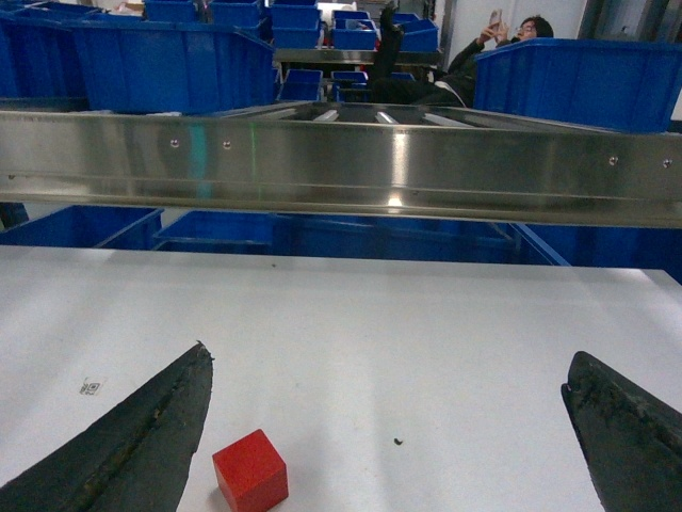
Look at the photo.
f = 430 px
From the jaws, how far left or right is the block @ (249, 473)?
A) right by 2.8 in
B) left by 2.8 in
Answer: B
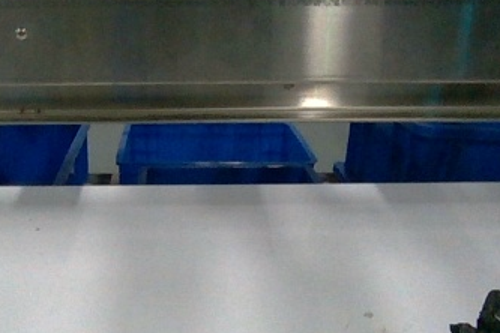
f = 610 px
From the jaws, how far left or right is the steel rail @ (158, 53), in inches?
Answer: Left by 0.6 in
